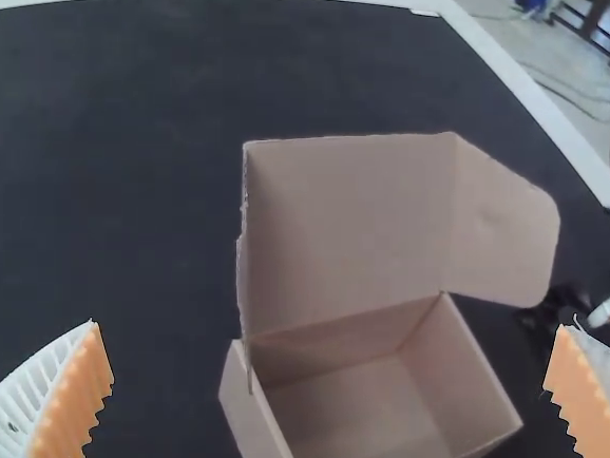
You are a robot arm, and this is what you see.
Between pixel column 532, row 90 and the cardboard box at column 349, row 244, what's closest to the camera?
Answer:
The cardboard box at column 349, row 244
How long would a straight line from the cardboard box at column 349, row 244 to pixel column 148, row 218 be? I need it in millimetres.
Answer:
234 millimetres
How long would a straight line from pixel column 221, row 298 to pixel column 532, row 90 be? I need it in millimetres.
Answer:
751 millimetres
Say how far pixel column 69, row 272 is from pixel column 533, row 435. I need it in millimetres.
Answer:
443 millimetres
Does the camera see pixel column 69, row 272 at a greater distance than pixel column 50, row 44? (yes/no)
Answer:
No
